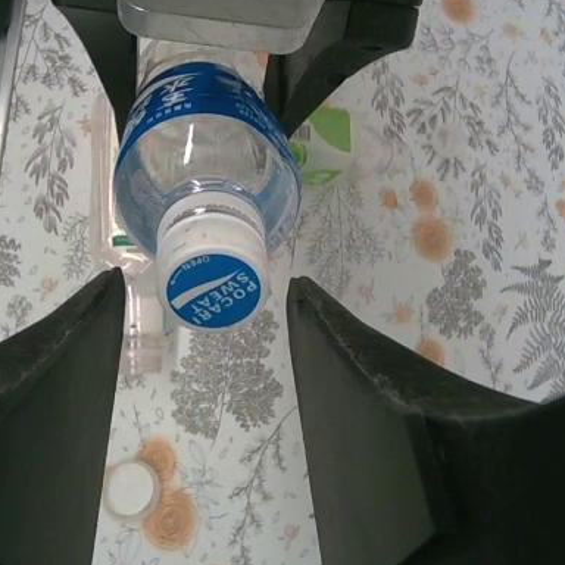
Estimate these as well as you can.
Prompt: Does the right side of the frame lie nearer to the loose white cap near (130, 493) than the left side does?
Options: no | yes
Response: no

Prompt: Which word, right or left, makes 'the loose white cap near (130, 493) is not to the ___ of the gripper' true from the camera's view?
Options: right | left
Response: right

